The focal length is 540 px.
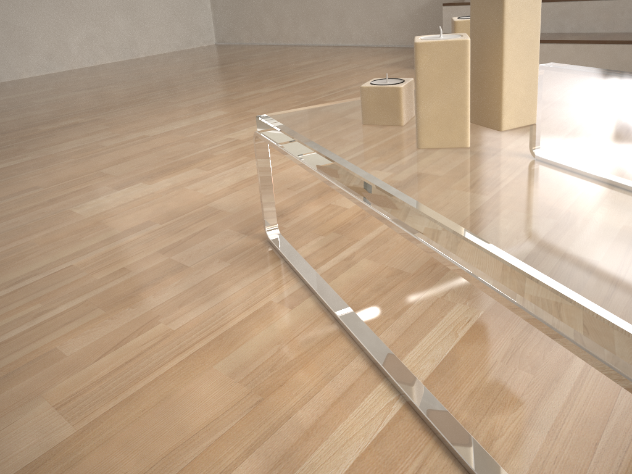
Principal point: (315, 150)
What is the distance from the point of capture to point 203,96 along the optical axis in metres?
2.49

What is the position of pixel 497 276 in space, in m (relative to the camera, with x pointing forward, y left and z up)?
(0.43, -0.14, -0.10)

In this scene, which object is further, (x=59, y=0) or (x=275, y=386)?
(x=59, y=0)

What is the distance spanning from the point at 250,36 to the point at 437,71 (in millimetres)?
4005

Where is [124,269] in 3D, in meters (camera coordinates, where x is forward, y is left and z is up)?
(0.97, 0.34, -0.21)

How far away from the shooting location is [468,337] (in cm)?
72

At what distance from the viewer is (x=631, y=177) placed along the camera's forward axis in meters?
0.55

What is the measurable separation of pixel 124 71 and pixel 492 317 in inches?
129

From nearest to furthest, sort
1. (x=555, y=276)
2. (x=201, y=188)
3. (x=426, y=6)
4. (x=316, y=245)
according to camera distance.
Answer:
(x=555, y=276) → (x=316, y=245) → (x=201, y=188) → (x=426, y=6)

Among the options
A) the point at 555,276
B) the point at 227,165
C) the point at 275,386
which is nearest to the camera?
the point at 555,276

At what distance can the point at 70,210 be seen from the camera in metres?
1.27

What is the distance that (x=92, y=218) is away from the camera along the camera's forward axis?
1.21m

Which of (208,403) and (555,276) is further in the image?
(208,403)

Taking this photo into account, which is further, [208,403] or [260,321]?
[260,321]

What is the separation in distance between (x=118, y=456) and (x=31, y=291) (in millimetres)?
455

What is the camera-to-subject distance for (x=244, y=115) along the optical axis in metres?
2.05

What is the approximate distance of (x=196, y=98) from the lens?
2462 millimetres

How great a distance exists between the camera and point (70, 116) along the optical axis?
230 centimetres

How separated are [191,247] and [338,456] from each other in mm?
561

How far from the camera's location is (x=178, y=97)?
253 cm

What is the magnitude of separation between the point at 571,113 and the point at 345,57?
259cm

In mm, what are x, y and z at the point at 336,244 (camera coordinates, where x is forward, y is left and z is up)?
(998, -37, -174)

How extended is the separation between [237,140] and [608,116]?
117 cm
